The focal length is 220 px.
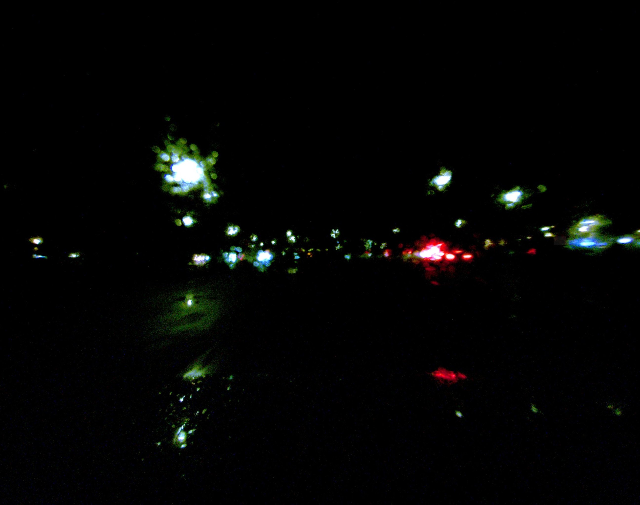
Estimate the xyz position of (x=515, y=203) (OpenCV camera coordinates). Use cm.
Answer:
(1239, -326, 1432)

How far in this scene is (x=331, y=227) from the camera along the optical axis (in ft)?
203

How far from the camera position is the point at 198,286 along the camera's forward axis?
37.5 feet

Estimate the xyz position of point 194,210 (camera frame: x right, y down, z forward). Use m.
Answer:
(-16.15, -5.71, 28.62)

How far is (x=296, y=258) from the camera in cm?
3747

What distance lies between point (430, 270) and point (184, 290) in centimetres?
1108

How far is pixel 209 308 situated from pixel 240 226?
1392 cm

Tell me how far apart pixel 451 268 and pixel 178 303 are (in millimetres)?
10721

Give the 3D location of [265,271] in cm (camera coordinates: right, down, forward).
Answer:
(-508, 146, 2049)

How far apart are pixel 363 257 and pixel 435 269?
26.5 metres

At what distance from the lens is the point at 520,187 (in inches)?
558

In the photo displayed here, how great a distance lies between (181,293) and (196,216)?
16.9 meters

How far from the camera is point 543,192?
13556 mm

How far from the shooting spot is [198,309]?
6.82 metres

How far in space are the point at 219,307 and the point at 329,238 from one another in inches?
2233

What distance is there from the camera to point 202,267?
25.7 m

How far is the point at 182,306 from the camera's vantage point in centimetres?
718
